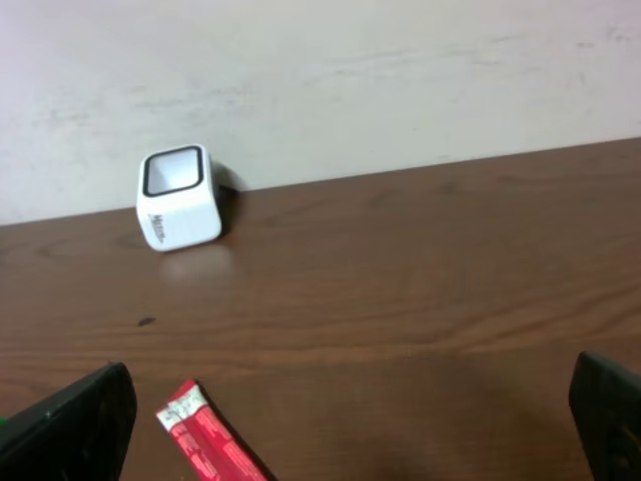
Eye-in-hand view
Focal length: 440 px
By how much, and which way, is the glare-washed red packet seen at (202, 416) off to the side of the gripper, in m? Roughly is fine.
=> left: 0.10 m
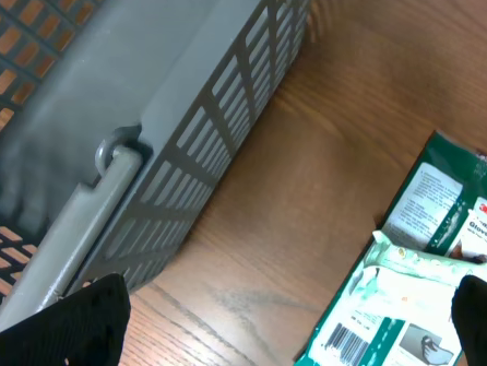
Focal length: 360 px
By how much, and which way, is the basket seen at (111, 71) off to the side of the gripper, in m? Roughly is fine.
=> left: 0.20 m
